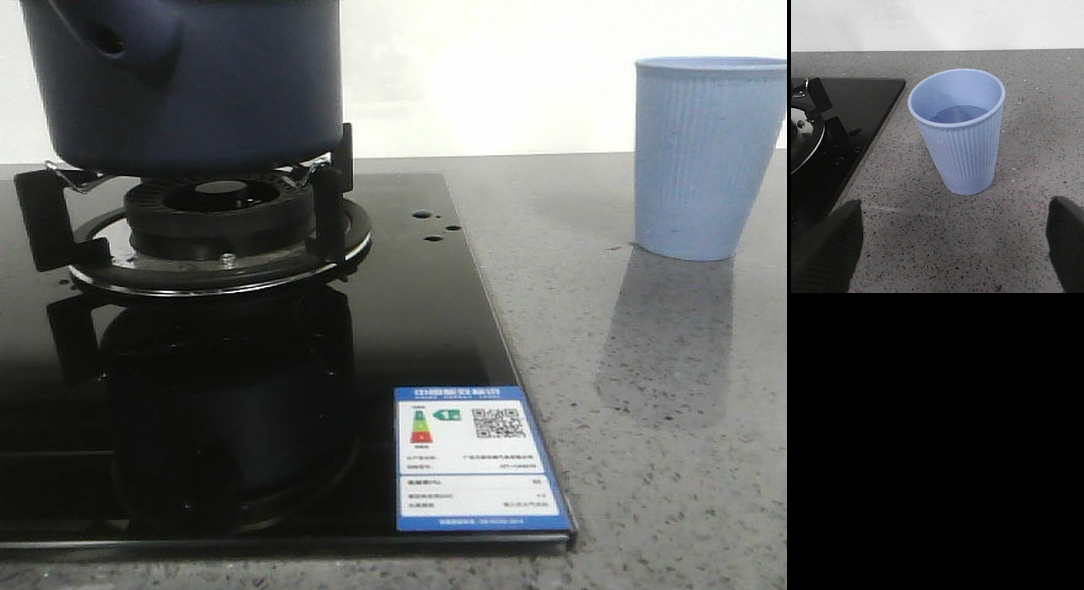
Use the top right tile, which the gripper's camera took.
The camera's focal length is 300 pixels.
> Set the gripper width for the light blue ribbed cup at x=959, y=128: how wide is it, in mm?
71
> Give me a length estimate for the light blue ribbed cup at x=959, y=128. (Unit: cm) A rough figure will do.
12
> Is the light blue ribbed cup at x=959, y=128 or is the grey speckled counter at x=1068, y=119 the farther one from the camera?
grey speckled counter
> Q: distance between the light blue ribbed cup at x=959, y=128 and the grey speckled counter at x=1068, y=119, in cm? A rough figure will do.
20
